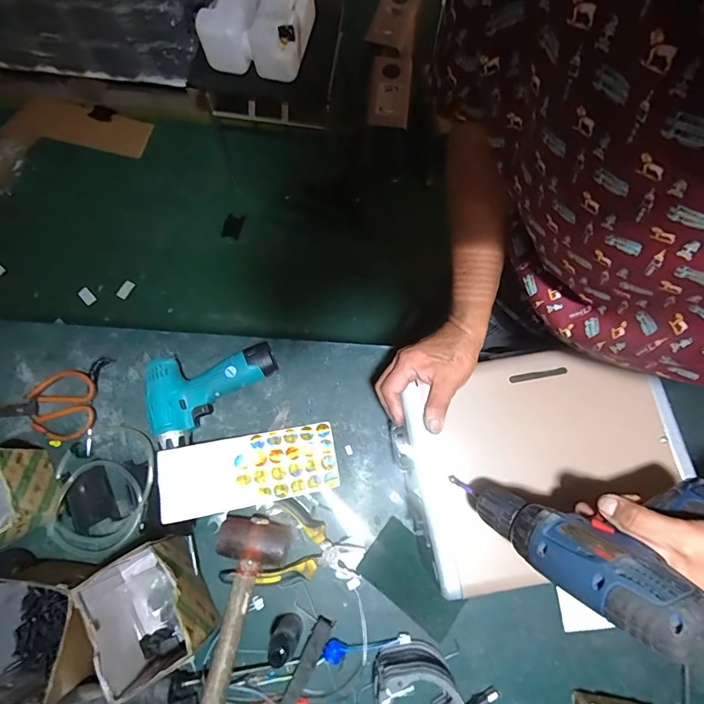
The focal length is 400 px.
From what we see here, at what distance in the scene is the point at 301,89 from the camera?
1242 millimetres

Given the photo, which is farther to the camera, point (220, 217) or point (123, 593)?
point (220, 217)

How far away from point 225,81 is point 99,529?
45.88 inches

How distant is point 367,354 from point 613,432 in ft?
1.142

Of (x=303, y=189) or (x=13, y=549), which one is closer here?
(x=13, y=549)

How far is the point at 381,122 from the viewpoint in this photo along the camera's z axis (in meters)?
1.367

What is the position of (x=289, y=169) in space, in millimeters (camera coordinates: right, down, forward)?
(-238, -699, 1546)

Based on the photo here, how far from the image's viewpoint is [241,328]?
142.9 cm

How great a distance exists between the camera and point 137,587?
0.562 metres

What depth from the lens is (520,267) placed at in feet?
1.342

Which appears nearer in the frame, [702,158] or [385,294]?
[702,158]

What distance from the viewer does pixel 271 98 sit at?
3.967 feet

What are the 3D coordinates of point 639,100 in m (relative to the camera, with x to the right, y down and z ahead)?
(0.126, -0.111, 0.177)

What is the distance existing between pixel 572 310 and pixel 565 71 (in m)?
0.225

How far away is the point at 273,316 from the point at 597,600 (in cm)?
129.1

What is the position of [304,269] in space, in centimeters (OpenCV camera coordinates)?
(-17.9, -31.0, 151.6)

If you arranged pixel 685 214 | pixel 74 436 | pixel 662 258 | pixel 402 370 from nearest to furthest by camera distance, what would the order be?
pixel 685 214, pixel 662 258, pixel 402 370, pixel 74 436

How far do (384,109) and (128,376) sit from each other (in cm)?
120.7

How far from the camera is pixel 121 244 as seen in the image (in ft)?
5.067

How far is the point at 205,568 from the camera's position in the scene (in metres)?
0.571

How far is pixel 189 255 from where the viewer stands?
1484 mm

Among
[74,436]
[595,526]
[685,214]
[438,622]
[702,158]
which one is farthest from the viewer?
[74,436]

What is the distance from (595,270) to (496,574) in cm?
34.7
